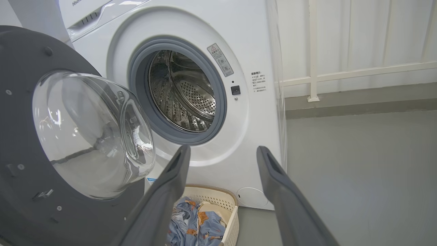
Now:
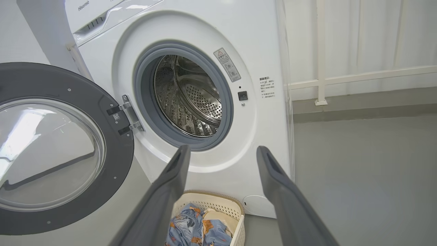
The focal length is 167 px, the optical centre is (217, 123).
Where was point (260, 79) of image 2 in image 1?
[252, 74]
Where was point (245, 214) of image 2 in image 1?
[239, 206]
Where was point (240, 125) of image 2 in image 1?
[233, 119]
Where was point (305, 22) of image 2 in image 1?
[298, 20]
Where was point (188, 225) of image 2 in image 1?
[184, 218]
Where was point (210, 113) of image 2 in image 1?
[204, 109]
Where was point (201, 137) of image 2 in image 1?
[195, 132]
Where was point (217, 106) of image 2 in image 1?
[212, 102]
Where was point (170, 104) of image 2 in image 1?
[165, 99]
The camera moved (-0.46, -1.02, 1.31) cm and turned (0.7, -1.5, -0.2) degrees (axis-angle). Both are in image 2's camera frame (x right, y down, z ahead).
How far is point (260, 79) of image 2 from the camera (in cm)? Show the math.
Same point in image 1: (252, 74)
Lens distortion: small
Corrected for the turn = (252, 74) rotated by (-0.7, 1.5, 0.2) degrees = (257, 76)
Shift in x = 257 - 260 = -3 px, too small to triangulate
Depth ≈ 35.7 cm
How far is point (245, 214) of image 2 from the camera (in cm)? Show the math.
Same point in image 1: (239, 206)
Lens distortion: small
Corrected for the turn = (239, 206) rotated by (-0.7, 1.5, 0.2) degrees = (243, 209)
Shift in y = 209 - 214 = -5 px, too small to triangulate
Depth ≈ 62.4 cm
